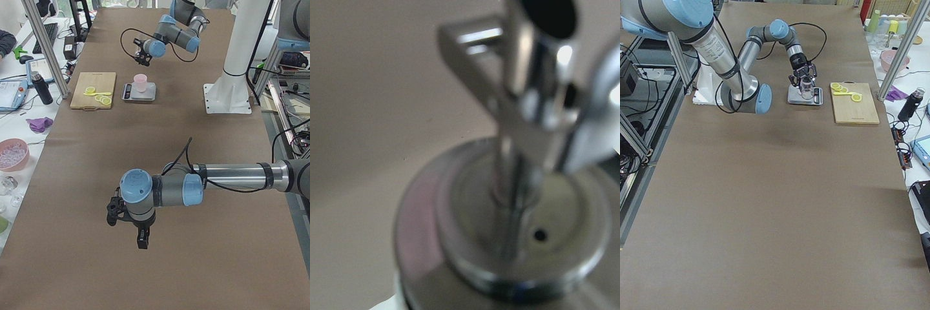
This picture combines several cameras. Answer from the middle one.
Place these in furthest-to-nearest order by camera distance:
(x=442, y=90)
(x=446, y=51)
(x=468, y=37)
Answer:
(x=442, y=90)
(x=468, y=37)
(x=446, y=51)

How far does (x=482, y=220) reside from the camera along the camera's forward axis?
128mm

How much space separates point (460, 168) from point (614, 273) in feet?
0.260

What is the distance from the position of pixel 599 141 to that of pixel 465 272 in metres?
0.070

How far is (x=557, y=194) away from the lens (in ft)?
0.448

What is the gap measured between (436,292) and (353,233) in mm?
434

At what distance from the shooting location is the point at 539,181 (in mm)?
123

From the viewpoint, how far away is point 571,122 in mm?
99

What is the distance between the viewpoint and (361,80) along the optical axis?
27.1 cm

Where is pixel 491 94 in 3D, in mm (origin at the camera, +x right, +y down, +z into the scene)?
(9, -20, 100)

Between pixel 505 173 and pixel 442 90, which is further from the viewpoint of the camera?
pixel 442 90

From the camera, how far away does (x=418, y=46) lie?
27.7cm

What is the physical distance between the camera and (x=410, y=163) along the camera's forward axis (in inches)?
16.86

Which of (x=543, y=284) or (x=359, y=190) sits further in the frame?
(x=359, y=190)

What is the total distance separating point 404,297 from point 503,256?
0.142 feet

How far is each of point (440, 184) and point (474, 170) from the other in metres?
0.018

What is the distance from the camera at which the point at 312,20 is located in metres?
0.209

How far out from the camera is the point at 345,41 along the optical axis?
0.234m

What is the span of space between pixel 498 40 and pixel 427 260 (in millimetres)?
132

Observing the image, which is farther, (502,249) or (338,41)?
(338,41)

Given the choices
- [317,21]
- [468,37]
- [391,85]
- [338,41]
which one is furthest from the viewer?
[391,85]

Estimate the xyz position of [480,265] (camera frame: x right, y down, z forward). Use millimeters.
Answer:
(6, 43, 115)

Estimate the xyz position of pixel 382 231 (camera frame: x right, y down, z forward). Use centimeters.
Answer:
(-15.5, 14.4, 56.3)
